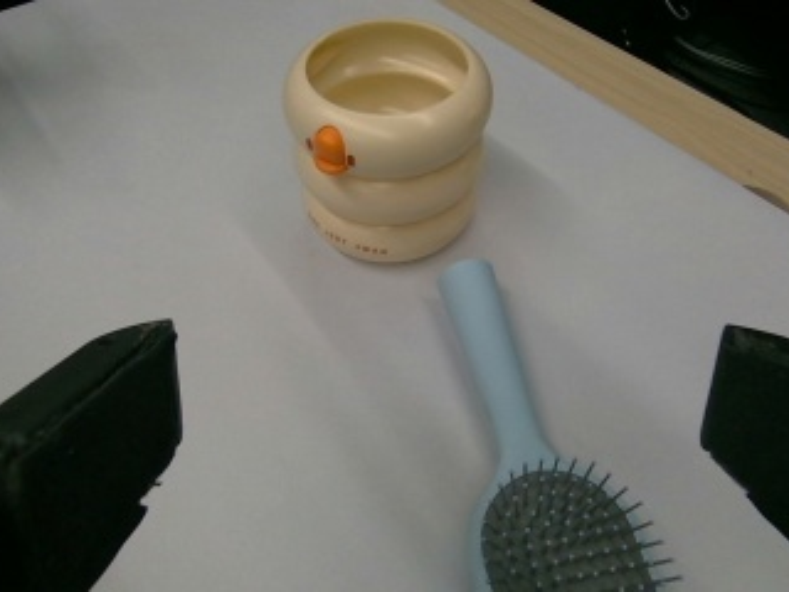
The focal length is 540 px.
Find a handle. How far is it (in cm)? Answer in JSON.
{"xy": [469, 289], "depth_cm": 27.2}
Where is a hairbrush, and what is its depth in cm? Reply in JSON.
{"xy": [558, 536], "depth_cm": 20.7}
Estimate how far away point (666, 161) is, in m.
0.353
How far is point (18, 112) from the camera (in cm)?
40.3
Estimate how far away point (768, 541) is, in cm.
22.2
